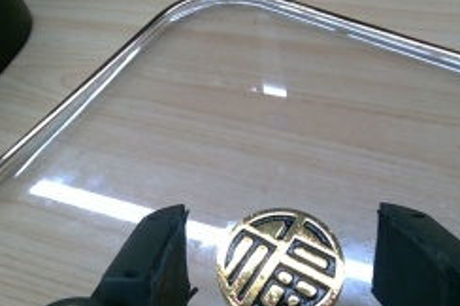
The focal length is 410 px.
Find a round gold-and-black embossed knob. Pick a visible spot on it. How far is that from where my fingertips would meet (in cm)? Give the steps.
Where the fingertips would meet: at (280, 229), depth ≈ 11.2 cm
Round gold-and-black embossed knob: at (279, 255), depth ≈ 8.9 cm
Ahead = object depth − fingertip depth = 8.9 − 11.2 = -2.3 cm
Right of the fingertips ≈ -0.2 cm
Down from the fingertips ≈ 0.4 cm
Distance = √(ahead² + right² + down²) = √((-2.3)² + (-0.2)² + 0.4²) = 2.3 cm
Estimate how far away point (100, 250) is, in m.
0.147
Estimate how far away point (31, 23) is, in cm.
21.9
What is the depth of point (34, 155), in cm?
17.3
